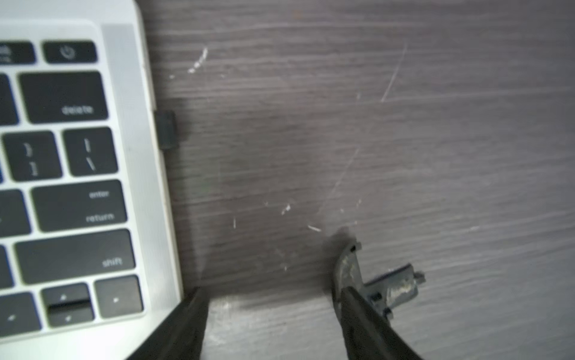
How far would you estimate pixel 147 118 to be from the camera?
0.259ft

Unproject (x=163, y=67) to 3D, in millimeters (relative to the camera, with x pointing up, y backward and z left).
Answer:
(43, -81, 46)

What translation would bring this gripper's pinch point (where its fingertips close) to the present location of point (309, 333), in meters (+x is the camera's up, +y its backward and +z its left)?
(-0.027, -0.015, -0.017)

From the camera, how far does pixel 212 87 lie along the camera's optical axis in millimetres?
85

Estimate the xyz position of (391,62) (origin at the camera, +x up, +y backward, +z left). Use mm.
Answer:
(54, -98, -56)

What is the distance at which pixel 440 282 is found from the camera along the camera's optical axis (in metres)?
0.12

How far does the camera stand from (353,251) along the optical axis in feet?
0.35

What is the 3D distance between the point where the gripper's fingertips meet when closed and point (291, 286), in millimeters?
12

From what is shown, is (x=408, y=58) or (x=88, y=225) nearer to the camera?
(x=88, y=225)

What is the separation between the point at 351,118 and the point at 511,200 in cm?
11.5

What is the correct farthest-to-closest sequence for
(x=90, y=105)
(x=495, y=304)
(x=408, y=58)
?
(x=495, y=304) → (x=408, y=58) → (x=90, y=105)

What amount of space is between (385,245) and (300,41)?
106mm

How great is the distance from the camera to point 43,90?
69 mm

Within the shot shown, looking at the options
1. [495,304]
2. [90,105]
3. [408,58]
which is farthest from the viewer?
[495,304]

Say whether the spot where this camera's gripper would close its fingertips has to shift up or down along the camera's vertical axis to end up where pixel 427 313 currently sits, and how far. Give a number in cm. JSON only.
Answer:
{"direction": "down", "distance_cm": 2.4}

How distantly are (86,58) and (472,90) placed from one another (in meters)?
0.18

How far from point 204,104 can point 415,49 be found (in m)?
0.11

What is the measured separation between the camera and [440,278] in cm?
12.0

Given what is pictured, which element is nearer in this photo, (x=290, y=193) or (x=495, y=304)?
(x=290, y=193)

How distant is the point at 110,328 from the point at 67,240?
40mm

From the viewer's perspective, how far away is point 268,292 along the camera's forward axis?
0.10 metres

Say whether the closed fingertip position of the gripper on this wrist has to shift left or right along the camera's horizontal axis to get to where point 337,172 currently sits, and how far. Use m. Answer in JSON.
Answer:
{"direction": "right", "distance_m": 0.030}

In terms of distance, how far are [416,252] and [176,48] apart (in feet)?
0.50

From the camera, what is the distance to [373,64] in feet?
0.32

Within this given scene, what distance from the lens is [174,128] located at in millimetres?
81

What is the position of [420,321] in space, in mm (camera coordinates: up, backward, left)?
(-79, -121, -87)
